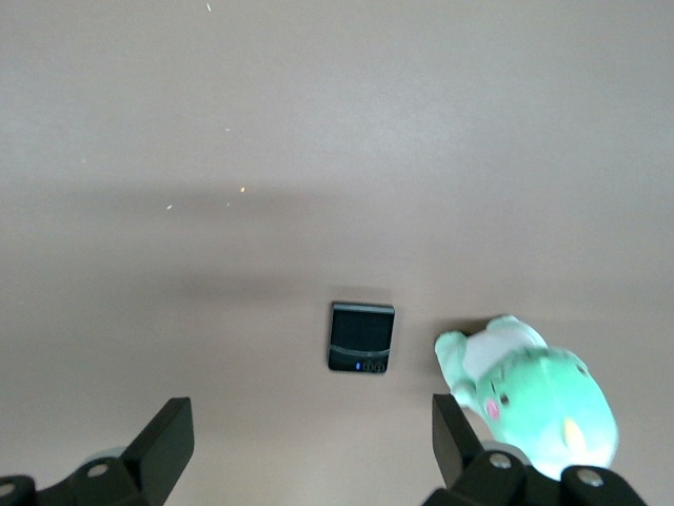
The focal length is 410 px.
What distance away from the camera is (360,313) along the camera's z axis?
463mm

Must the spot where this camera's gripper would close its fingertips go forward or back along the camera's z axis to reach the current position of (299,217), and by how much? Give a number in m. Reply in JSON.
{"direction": "forward", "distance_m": 0.280}

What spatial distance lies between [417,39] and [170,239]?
33.2 centimetres

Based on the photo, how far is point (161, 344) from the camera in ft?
1.544

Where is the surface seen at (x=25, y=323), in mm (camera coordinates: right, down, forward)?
(-357, 78, 459)

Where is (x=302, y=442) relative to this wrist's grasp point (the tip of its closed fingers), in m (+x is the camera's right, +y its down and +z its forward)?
(-0.035, 0.175, 0.344)

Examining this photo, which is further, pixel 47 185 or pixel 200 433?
pixel 200 433

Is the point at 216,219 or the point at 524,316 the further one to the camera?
the point at 524,316

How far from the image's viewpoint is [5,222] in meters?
0.433

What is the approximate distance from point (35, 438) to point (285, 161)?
454 millimetres

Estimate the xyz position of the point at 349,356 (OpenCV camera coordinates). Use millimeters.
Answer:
(11, 119, 476)

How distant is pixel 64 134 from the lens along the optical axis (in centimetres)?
41.5

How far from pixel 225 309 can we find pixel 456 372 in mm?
261

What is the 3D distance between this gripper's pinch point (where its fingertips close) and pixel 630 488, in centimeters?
10.5

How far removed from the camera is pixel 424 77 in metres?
0.414

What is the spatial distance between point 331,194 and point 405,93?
129 mm

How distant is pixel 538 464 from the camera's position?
12.44 inches

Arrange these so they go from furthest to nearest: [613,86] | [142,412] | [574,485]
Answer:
[142,412] → [613,86] → [574,485]

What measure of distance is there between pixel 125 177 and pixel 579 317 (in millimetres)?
537

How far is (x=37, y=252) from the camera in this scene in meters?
0.442

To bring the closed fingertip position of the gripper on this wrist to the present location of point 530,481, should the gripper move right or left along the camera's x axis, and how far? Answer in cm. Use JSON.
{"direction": "right", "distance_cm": 5.8}

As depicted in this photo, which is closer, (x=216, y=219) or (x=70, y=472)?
(x=216, y=219)

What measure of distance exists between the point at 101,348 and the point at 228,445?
191mm

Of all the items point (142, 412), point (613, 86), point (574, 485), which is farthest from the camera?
point (142, 412)

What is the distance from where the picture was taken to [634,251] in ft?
1.521

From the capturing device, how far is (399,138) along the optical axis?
16.82 inches

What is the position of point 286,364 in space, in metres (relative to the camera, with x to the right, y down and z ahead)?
(-0.062, 0.130, 0.483)
